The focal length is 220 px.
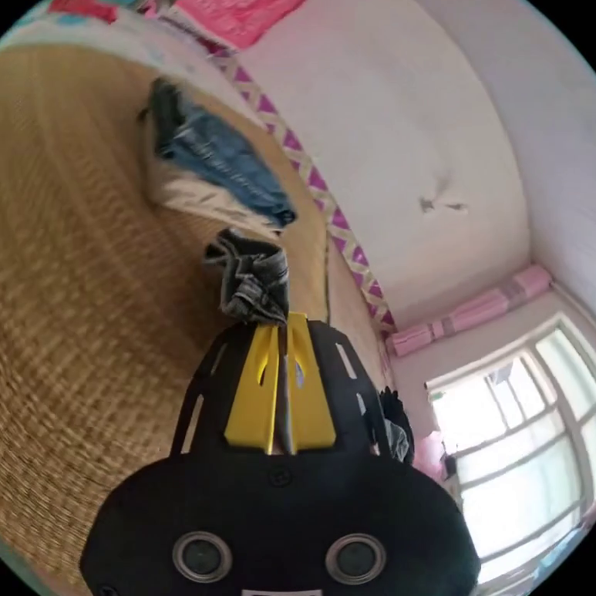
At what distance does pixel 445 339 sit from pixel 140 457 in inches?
134.57

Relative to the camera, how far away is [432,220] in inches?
91.03

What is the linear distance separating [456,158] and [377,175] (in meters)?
1.029

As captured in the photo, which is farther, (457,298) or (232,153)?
(457,298)

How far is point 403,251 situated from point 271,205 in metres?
2.505

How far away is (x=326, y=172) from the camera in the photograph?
2215 mm

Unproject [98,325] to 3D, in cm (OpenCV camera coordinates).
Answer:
(-21.2, 2.7, 16.9)

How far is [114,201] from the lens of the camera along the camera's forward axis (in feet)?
0.757

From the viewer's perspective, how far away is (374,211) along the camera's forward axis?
7.870 feet

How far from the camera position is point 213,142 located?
0.334 meters

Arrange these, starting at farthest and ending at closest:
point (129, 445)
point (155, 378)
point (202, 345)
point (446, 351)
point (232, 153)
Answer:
1. point (446, 351)
2. point (232, 153)
3. point (202, 345)
4. point (155, 378)
5. point (129, 445)

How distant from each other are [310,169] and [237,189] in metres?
2.151

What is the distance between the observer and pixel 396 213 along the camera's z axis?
7.762 feet

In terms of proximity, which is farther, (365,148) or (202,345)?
(365,148)

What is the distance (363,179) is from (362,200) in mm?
252

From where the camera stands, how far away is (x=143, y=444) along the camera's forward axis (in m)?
0.152

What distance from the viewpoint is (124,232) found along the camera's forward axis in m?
0.236

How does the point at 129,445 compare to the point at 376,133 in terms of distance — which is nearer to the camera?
the point at 129,445

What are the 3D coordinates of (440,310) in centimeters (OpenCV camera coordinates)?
(219.2, 16.3, 293.1)

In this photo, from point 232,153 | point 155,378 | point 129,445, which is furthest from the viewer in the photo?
point 232,153

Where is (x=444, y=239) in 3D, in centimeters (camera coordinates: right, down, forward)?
(189.4, -77.2, 240.2)

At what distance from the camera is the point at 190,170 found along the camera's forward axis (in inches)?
12.84

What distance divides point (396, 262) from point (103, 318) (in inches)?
116.93
